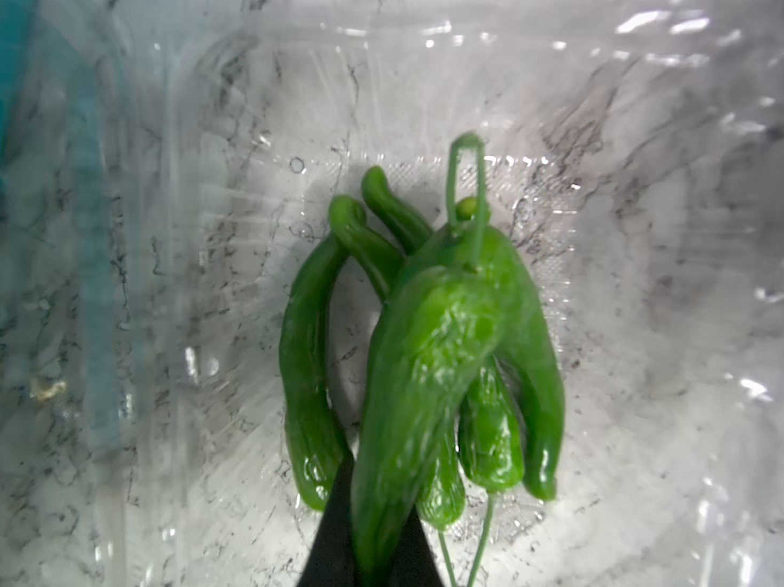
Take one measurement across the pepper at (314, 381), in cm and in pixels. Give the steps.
Actual size ≈ 8.2 cm
Edge pixels: (312, 252), (317, 509)
Size in the image = √((317 − 312)² + (509 − 252)²) = 257 px
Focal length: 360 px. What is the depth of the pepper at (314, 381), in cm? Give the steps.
Distance from the camera = focal length × actual size ÷ size in the image = 360 × 8.2 ÷ 257 = 11.5 cm
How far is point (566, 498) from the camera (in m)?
0.13
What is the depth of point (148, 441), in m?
0.14
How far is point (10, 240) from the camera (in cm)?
13.3
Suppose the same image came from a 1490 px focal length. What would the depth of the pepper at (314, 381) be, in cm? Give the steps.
Distance from the camera = focal length × actual size ÷ size in the image = 1490 × 8.2 ÷ 257 = 47.5 cm
